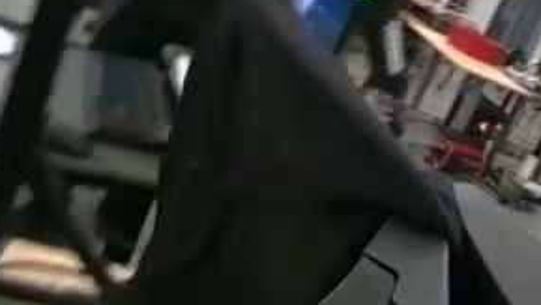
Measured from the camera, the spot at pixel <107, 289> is 0.83 m away.
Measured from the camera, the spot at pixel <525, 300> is 0.06 m away.
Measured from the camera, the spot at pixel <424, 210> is 0.09 m away.
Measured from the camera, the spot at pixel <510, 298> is 0.06 m away.
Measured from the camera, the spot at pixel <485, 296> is 0.07 m away.
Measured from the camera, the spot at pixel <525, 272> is 0.07 m away.
